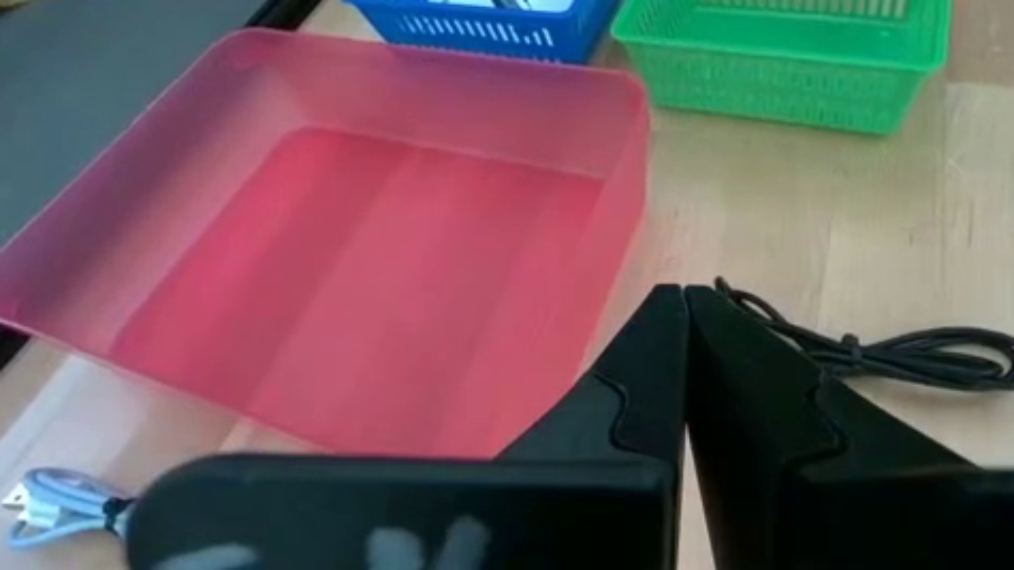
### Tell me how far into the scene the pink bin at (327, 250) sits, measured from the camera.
35.8 cm

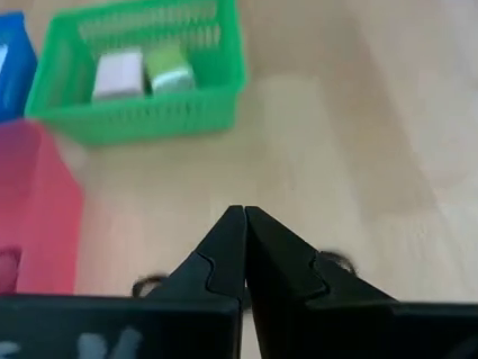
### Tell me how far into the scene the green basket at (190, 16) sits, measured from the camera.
30.4 cm

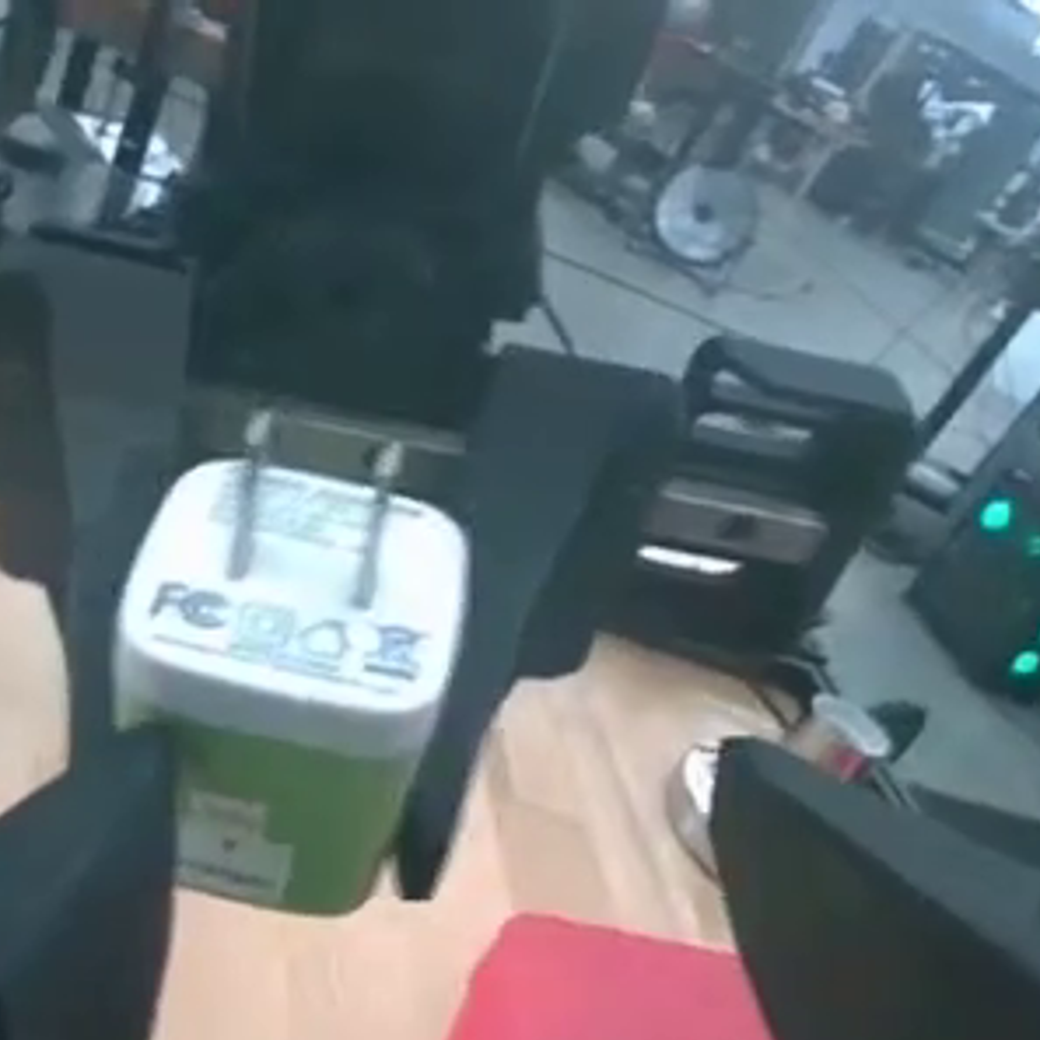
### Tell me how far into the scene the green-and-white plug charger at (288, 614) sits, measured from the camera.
11.3 cm

